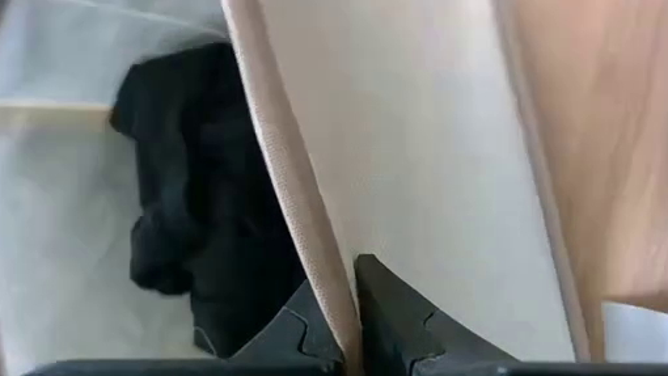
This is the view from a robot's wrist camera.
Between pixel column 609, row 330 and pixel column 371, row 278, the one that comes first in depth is pixel column 371, row 278.
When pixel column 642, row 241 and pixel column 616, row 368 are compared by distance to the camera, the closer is pixel column 616, row 368.
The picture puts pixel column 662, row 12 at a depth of 21.0 cm.
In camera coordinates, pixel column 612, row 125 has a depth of 23.0 cm.
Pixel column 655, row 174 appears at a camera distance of 22.1 cm.
